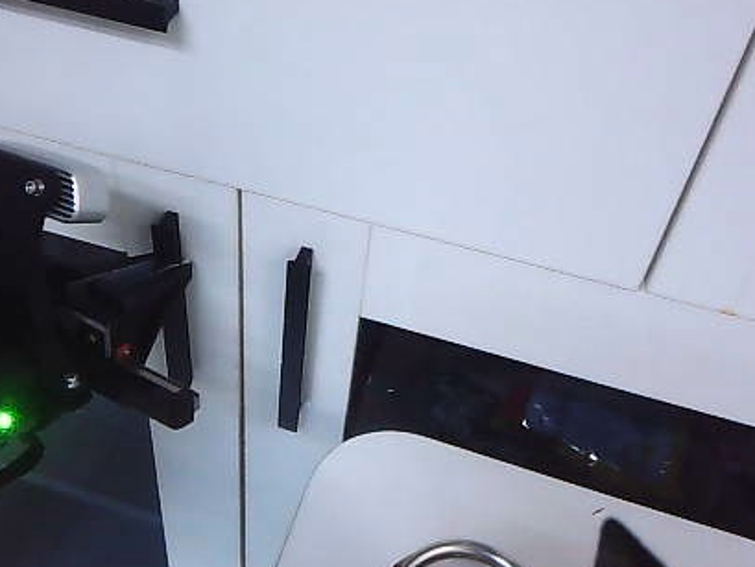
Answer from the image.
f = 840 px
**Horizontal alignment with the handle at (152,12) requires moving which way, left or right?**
I'd say left.

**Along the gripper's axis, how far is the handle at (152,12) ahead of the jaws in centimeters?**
Approximately 28.1 cm.

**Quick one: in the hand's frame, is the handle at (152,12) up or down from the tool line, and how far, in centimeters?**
Shift 3.3 cm down.

